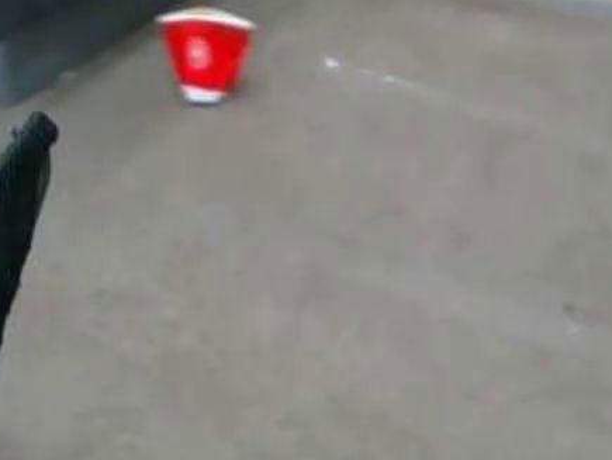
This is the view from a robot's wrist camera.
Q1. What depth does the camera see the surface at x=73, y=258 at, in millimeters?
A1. About 843 mm

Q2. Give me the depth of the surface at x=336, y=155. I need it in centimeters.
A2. About 99.1 cm

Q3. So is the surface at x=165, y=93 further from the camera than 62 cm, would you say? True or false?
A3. True

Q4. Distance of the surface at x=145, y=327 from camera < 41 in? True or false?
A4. True

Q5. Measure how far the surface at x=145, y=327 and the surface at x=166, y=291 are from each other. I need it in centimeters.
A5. About 5.1 cm

